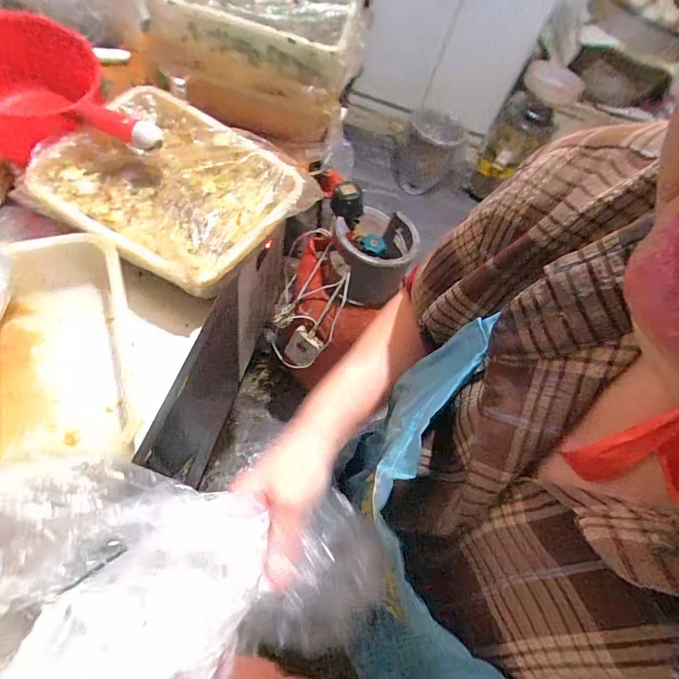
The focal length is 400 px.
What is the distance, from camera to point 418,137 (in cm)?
176.5

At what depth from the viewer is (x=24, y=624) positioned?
0.618 feet

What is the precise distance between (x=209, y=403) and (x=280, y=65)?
3.099ft

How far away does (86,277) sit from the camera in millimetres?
507

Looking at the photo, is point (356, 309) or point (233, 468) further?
point (233, 468)

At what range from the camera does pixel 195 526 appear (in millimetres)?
219

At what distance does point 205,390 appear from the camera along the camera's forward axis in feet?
4.11

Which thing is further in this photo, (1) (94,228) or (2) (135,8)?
(2) (135,8)

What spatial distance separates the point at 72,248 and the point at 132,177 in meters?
0.14

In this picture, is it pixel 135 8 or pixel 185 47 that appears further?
pixel 135 8

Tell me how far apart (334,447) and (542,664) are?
18.7 cm

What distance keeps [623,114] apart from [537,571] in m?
2.13

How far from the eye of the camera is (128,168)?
0.55 meters

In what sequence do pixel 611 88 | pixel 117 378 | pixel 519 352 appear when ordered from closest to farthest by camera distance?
pixel 519 352
pixel 117 378
pixel 611 88

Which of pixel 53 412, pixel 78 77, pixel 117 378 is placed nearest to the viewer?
pixel 53 412

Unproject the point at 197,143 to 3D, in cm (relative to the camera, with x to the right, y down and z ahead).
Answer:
(-19.9, -27.4, 56.0)

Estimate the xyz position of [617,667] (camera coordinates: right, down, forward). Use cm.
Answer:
(10.6, 12.5, 15.2)

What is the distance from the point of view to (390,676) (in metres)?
0.26

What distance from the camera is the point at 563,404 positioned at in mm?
175

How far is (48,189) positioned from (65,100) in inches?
7.97

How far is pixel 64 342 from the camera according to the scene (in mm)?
489

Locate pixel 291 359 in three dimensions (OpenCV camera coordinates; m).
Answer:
(-0.124, 0.053, 1.033)

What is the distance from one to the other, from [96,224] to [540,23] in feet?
8.59
